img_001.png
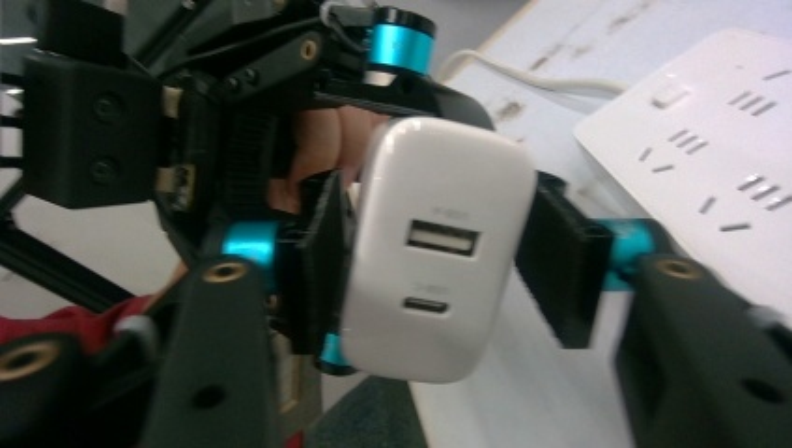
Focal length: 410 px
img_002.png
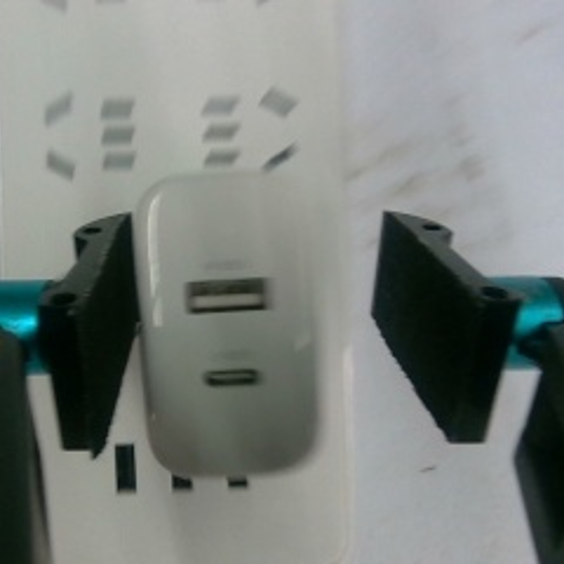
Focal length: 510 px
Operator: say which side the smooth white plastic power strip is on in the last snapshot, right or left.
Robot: left
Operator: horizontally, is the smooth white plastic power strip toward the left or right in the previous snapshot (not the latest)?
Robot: right
